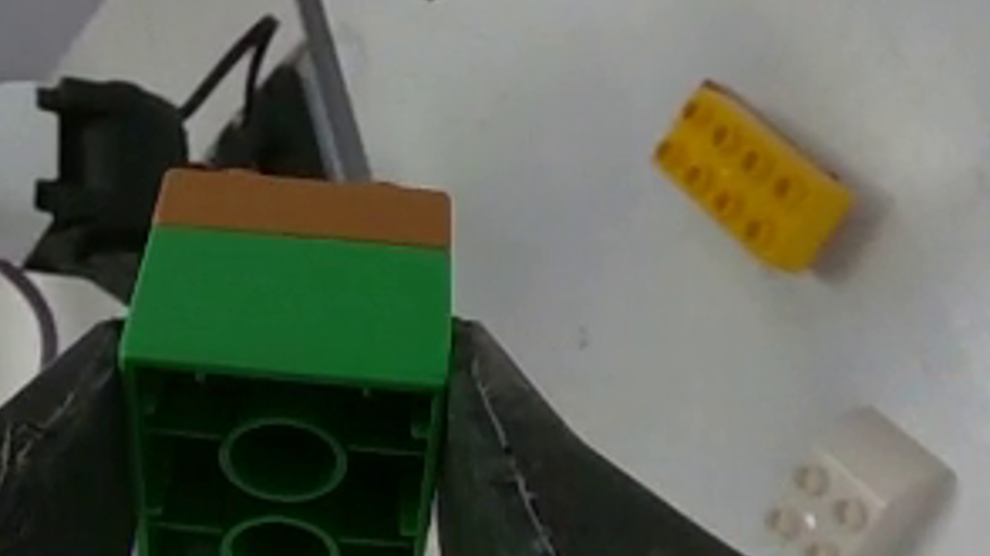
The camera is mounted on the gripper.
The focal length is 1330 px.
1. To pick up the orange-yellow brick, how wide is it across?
3.3 centimeters.
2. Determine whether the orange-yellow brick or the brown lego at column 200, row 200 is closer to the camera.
The brown lego.
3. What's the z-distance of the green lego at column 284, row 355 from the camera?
12.7 centimeters.
